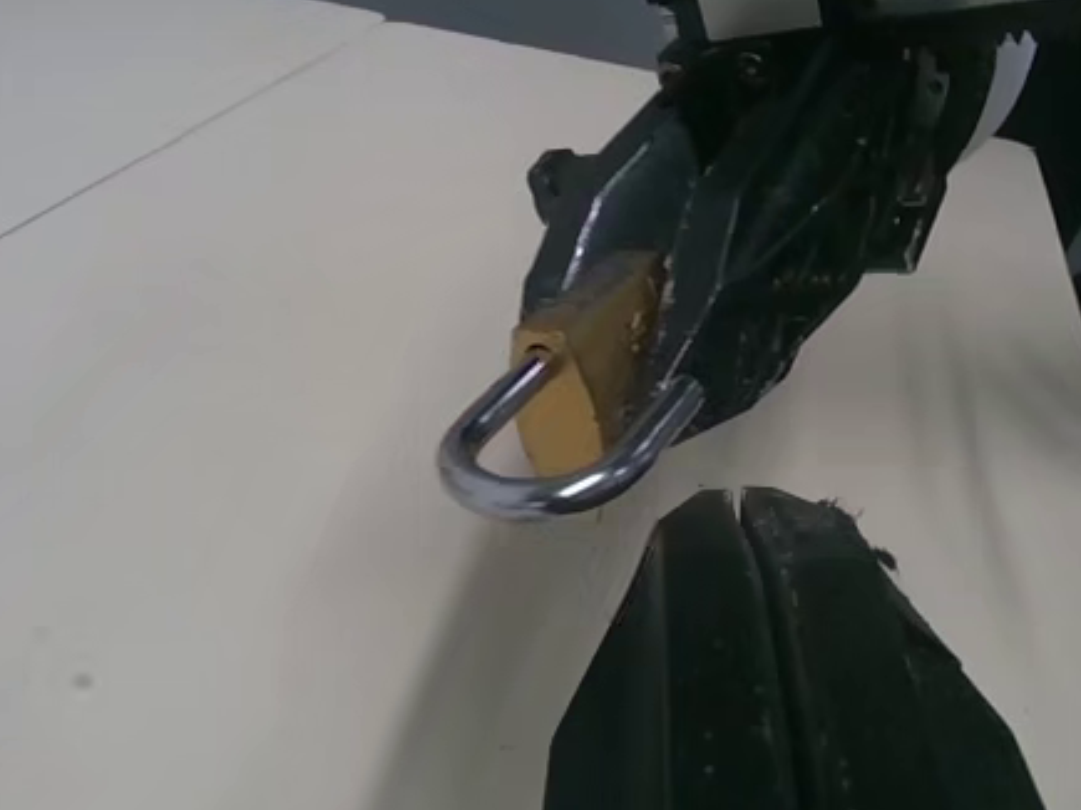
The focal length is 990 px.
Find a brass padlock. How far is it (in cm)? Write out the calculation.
Pixel: (595, 329)
Edges: (513, 343), (633, 374)
Apparent size = sqrt((633 - 513)^2 + (374 - 343)^2) = 124 px
Real size: about 1.3 cm
Depth = focal length * real size / apparent size = 990 * 1.3 / 124 = 10.4 cm
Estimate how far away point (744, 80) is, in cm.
14.5
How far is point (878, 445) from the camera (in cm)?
29.3
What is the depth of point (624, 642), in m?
0.074
